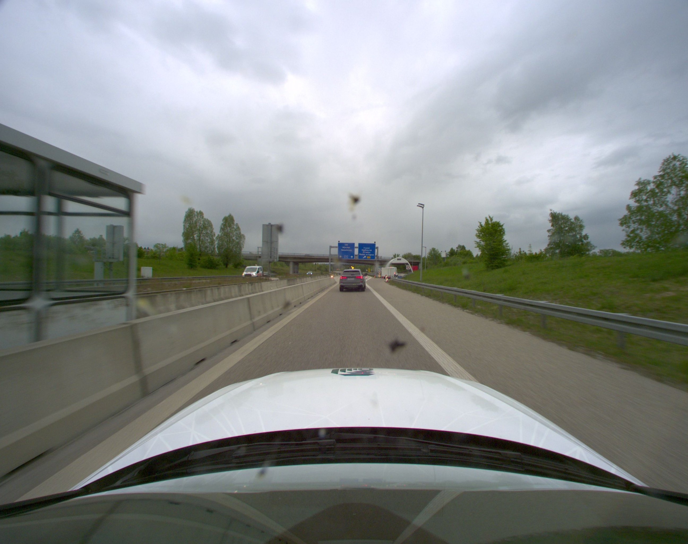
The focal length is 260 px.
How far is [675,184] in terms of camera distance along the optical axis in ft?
60.6

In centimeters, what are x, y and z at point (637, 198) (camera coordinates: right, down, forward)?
(2428, -598, 2163)

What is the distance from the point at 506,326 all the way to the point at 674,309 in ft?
16.1

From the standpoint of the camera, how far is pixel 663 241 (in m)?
19.3

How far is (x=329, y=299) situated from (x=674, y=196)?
26.1 m

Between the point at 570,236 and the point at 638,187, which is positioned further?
the point at 570,236

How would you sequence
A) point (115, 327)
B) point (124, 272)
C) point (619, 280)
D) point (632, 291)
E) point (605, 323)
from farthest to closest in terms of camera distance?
point (124, 272) > point (619, 280) > point (632, 291) > point (605, 323) > point (115, 327)

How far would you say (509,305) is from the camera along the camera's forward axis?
776 centimetres

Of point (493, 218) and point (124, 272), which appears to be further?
point (124, 272)

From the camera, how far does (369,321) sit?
7.98 m

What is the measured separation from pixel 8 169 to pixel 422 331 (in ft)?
23.2

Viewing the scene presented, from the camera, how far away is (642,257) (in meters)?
13.1

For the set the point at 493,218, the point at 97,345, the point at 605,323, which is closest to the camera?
the point at 97,345

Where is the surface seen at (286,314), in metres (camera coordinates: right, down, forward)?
(-2.27, 1.58, 9.35)

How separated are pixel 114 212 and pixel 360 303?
9954 mm

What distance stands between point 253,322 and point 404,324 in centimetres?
418

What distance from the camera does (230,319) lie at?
570cm

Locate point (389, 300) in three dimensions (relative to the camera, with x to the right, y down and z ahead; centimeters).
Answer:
(217, 157, 1368)

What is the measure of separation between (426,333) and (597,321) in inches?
128

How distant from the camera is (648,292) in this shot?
8.96 metres

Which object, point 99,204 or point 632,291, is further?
point 632,291

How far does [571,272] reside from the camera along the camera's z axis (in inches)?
577

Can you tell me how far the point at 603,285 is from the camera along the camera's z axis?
35.9 ft
